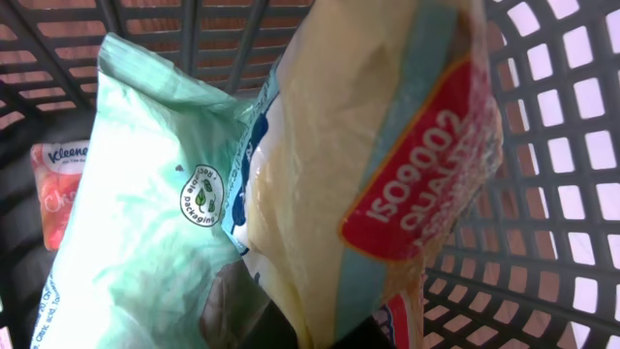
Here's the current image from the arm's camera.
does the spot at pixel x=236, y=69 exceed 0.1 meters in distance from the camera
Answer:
yep
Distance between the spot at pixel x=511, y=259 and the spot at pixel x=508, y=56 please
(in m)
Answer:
0.166 meters
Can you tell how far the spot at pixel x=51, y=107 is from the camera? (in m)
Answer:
0.214 meters
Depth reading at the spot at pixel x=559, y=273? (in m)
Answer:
0.235 meters
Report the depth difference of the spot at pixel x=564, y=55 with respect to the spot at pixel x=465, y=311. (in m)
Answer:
-0.061 meters
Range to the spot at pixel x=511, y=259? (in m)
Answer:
0.267 meters
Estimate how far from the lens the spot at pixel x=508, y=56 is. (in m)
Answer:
0.239 meters
